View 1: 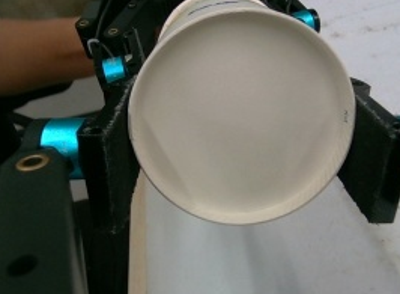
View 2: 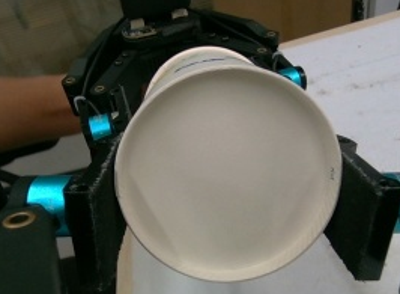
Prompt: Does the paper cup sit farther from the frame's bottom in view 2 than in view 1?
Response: no

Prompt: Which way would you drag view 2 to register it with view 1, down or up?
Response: up

